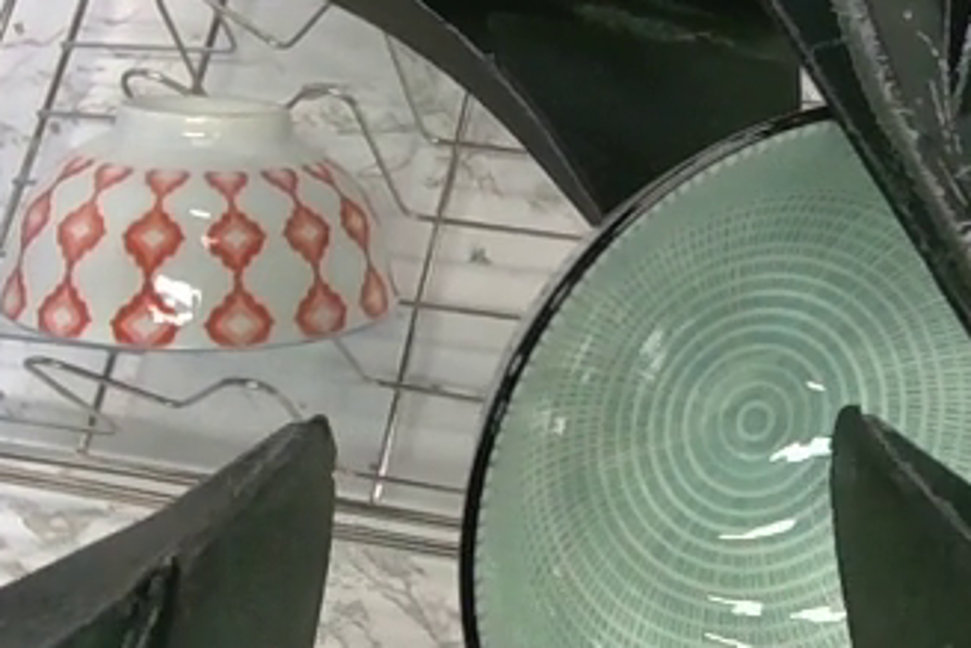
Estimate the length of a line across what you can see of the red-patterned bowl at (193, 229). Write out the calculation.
Real size ≈ 9.7 cm
Edge pixels: (22, 221), (377, 221)
Size in pixels = 377 - 22 = 355 px
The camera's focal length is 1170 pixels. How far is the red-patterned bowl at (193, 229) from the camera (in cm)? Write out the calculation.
Depth = focal length × real size / size in pixels = 1170 × 9.7 / 355 = 32.0 cm
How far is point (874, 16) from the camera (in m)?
0.14
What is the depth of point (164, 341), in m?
0.30
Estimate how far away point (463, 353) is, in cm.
41.2
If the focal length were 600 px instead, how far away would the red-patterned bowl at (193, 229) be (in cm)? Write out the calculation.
Depth = focal length × real size / size in pixels = 600 × 9.7 / 355 = 16.4 cm
